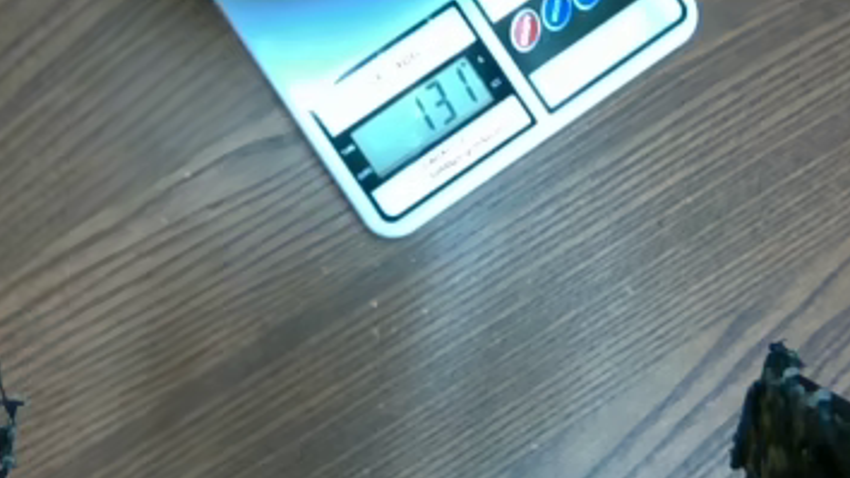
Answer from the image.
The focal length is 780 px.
* **lateral gap to the white scale at column 438, row 58 (centimetres; use signs: + is right):** 2.2
* **fingertips to the white scale at column 438, row 58 along approach axis (centimetres):** 20.1
